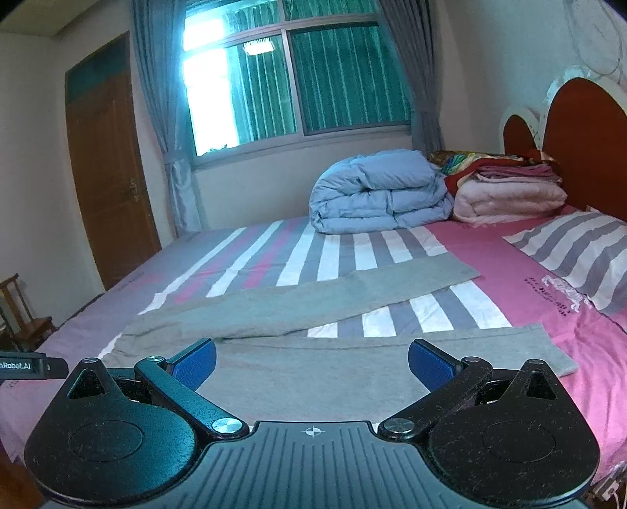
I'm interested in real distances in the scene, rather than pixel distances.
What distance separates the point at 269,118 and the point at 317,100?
14.26 inches

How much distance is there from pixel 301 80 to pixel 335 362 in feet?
6.464

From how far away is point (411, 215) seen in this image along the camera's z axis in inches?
40.92

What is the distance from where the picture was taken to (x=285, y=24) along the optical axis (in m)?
1.504

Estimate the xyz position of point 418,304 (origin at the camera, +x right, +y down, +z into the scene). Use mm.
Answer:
(207, 62, 558)

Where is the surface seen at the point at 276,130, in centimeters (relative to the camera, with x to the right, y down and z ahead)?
(-28.1, -100.7, 185.8)

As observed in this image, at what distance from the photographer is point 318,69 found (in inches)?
66.42

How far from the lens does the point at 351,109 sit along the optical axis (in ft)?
5.870

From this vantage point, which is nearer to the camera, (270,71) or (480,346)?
(480,346)

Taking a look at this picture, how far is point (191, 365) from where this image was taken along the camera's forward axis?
10.2 cm

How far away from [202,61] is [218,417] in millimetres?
2430

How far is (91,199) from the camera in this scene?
191.8cm

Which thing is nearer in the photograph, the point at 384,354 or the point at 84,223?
the point at 384,354

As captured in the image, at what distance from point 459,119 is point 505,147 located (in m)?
0.534

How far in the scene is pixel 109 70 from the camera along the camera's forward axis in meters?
1.492

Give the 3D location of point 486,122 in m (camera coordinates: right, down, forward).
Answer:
(1.117, -0.985, 1.473)

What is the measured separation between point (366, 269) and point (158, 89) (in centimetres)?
192.3

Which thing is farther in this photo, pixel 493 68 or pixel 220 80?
pixel 220 80

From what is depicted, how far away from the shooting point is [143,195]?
6.178 feet

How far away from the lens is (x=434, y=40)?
1.402 m

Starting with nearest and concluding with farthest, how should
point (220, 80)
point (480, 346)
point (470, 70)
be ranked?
point (480, 346), point (470, 70), point (220, 80)

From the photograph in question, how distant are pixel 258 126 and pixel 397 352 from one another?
6.303ft

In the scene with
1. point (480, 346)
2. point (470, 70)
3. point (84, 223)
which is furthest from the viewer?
point (84, 223)
